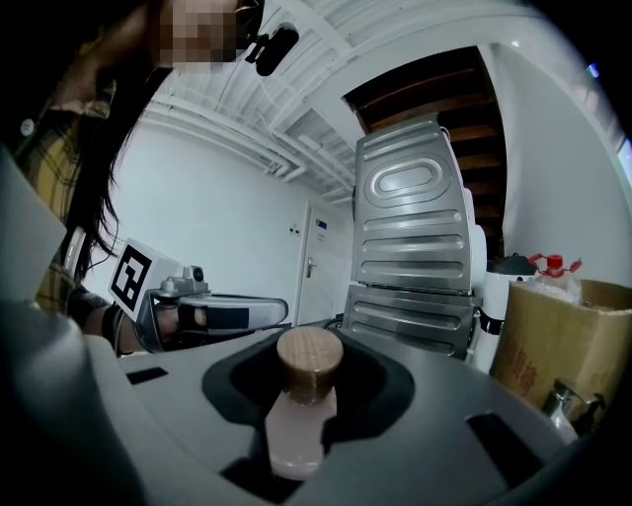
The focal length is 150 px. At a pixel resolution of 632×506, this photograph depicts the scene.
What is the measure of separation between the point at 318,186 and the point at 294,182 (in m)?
0.506

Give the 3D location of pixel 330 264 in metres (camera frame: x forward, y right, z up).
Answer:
(2.736, 0.291, -0.172)

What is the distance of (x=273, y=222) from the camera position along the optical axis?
1974 millimetres

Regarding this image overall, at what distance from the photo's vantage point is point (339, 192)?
7.965ft

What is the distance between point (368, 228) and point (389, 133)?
531 millimetres

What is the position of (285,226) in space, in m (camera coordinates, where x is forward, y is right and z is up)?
(2.108, -0.416, 0.411)

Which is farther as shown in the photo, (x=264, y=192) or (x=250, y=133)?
(x=264, y=192)

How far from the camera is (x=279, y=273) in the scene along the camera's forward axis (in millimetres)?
2037

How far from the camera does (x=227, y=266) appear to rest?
156.9cm

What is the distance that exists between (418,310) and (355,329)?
0.275 metres

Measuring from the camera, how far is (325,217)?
2668 millimetres

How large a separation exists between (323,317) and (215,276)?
192.3 cm

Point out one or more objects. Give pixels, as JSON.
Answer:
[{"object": "round wooden cap", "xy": [304, 395]}, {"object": "pale pink bottle", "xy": [293, 424]}]

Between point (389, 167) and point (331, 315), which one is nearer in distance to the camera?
point (389, 167)

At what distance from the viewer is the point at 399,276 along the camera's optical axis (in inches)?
20.30

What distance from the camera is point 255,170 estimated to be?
177.5 cm

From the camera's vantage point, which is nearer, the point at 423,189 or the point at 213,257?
the point at 423,189

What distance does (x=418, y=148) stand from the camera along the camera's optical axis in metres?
0.493
